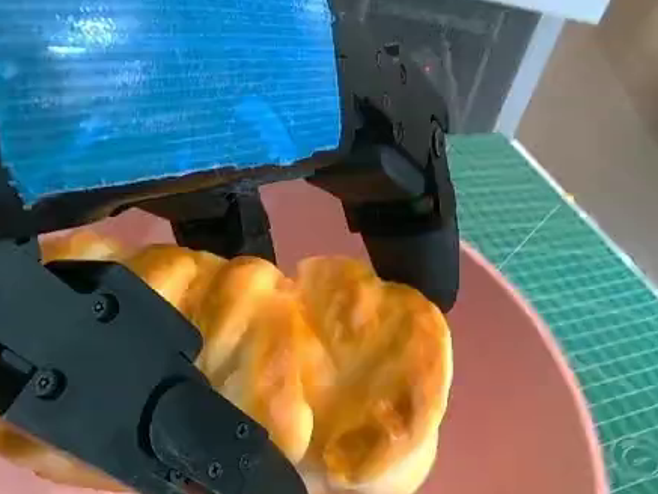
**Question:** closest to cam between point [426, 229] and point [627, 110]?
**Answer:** Point [426, 229]

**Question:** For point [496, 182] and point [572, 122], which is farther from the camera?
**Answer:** Point [572, 122]

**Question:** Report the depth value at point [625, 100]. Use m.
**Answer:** 2.27 m

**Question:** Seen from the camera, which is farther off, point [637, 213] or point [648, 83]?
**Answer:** Point [648, 83]

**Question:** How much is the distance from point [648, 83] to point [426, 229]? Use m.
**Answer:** 2.74 m

